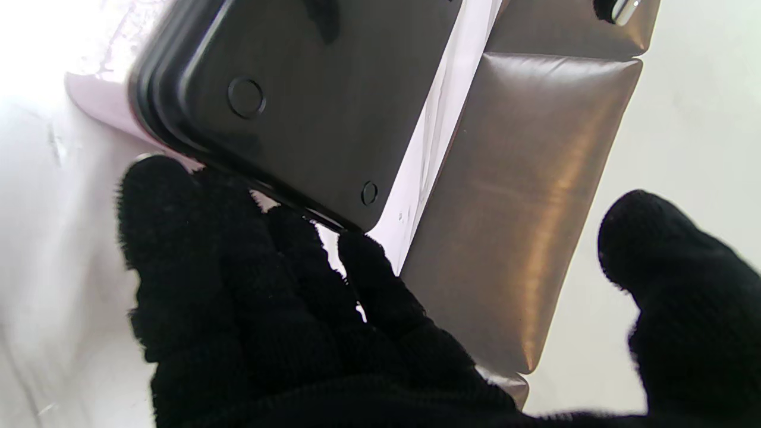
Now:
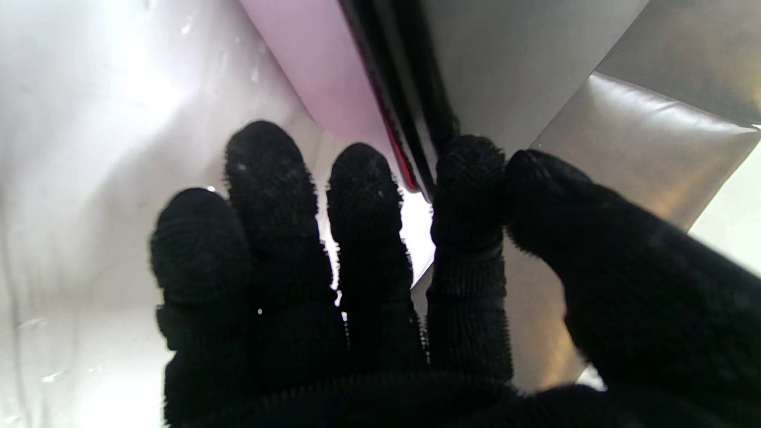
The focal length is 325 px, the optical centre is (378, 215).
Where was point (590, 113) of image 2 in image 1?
[498, 90]
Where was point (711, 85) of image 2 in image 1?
[590, 34]
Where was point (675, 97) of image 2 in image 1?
[563, 54]
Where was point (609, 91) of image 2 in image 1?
[508, 66]
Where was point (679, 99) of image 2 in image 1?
[567, 54]
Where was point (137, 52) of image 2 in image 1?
[62, 196]
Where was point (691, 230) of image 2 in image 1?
[607, 165]
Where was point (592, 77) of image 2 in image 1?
[490, 58]
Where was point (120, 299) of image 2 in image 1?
[112, 373]
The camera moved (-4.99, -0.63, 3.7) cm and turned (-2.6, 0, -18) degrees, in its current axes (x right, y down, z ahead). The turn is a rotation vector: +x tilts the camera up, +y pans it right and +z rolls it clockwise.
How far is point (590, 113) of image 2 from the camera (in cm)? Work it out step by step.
Same point in image 1: (498, 90)
Lens distortion: small
With the camera's turn undone = (498, 90) rotated by (2.6, 0, 18) degrees = (535, 117)
Disparity in x = 535 − 590 = -55 px
Pixels from centre = 535 − 378 = 157 px
Depth = (focal length × move right − pixels from centre × move ahead) ÷ disparity = (325 × (-4.99) − 157 × 3.7) ÷ (-55) = (-1621.75 − 580.9) ÷ (-55) = -2202.65 ÷ (-55) = 40.0 cm
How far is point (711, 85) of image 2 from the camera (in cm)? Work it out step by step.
Same point in image 1: (590, 34)
Lens distortion: too large to triangulate
Estimated depth ≈ 36.0 cm
